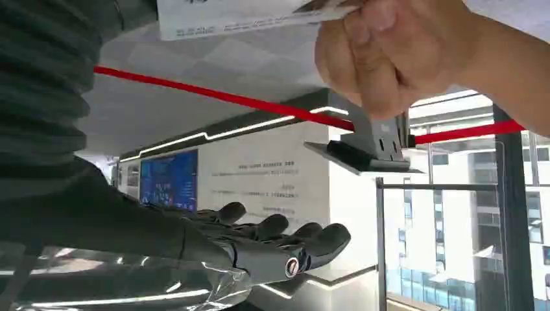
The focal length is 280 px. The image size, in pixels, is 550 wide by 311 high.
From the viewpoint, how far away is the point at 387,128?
1226 mm

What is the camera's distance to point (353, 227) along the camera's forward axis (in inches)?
133.97

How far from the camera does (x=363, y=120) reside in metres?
1.182

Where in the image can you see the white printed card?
(240, 15)
